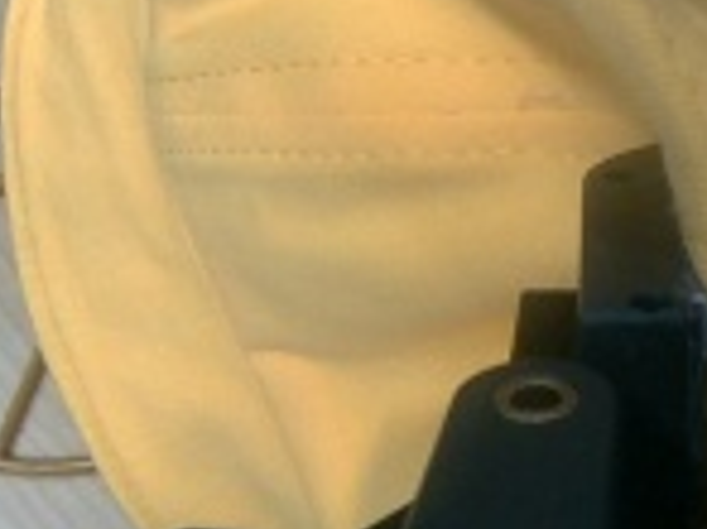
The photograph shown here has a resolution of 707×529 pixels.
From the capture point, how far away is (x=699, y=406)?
0.255ft

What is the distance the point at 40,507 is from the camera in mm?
371

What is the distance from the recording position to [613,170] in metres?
0.104

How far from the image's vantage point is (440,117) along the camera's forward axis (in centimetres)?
12.6

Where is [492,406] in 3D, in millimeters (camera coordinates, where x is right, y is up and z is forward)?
(10, -10, 72)

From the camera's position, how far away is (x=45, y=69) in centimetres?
20.9

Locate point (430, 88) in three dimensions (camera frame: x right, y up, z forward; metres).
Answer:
(0.009, 0.021, 0.126)

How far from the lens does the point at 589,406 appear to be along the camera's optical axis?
0.231ft

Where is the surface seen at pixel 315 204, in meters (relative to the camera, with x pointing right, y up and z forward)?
(-0.004, 0.008, 0.142)

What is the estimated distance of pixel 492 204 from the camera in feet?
0.413

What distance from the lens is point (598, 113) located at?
4.55 inches

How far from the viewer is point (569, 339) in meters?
0.087
